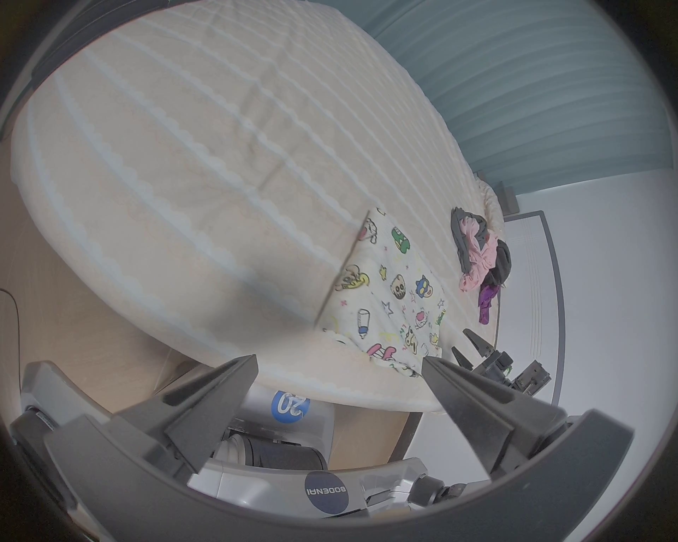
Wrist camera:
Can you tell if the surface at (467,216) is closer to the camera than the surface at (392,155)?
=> No
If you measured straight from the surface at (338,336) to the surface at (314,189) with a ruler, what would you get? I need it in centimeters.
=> 20.0
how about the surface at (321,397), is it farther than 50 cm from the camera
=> No
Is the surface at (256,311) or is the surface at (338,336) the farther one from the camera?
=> surface at (338,336)
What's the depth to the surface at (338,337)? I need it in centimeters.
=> 22.7
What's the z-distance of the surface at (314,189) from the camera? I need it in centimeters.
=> 24.1
